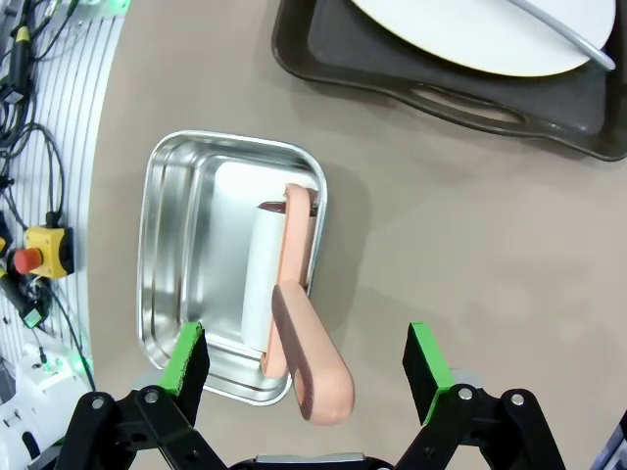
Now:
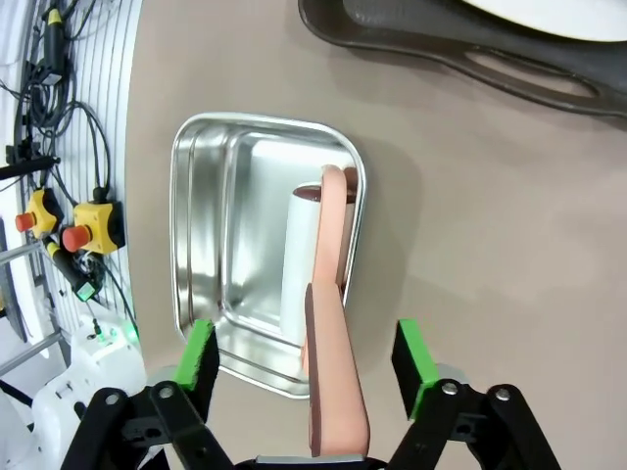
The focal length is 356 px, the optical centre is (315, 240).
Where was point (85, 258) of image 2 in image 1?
[33, 284]
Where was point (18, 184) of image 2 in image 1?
out of view
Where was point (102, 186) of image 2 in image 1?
[54, 211]
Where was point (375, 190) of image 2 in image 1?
[331, 207]
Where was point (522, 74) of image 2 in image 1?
[459, 107]
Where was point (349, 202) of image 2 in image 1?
[311, 215]
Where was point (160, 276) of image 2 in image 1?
[117, 295]
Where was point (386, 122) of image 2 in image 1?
[340, 149]
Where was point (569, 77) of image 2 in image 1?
[500, 109]
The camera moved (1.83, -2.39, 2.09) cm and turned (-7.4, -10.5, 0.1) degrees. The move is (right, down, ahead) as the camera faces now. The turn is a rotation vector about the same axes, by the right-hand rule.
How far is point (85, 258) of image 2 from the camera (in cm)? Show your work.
Match in image 1: (33, 284)
Lens distortion: too large to triangulate
Estimated depth ~ 56.9 cm
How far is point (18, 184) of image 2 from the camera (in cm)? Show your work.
Match in image 1: out of view, so can't triangulate
Estimated depth ~ 61.7 cm
